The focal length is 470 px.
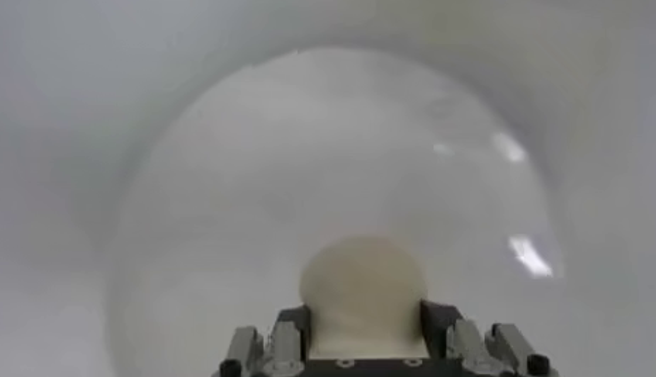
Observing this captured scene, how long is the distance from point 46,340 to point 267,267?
0.140 meters

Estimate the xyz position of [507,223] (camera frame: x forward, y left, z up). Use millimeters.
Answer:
(341, -134, -26)

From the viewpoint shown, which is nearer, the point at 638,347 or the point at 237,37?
the point at 237,37

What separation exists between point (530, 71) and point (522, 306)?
0.183m

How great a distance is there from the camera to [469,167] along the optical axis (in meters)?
0.335

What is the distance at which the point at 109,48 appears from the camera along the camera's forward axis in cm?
30.2

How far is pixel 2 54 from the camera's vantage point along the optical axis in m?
0.289

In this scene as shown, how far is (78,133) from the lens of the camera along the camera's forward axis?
295 mm

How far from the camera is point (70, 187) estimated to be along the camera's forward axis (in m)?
0.293

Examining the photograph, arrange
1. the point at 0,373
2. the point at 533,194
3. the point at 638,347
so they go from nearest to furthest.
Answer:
1. the point at 0,373
2. the point at 533,194
3. the point at 638,347

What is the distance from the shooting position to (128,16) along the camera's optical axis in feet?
1.000

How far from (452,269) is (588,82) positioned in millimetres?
193

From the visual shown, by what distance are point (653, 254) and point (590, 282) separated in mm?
70

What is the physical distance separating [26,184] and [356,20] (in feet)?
0.784

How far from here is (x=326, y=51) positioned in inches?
13.00

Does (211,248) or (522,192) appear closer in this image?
(211,248)

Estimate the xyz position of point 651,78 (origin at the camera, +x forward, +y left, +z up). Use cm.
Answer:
(38.8, -27.6, 9.4)

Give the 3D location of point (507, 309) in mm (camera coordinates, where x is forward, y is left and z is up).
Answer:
(345, -137, -92)

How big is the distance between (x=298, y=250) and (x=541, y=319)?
199mm

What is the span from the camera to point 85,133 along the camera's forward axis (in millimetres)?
296

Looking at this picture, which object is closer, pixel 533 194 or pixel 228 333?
pixel 228 333

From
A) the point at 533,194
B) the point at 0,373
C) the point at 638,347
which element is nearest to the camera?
the point at 0,373

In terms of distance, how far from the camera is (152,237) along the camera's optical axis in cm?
29.0
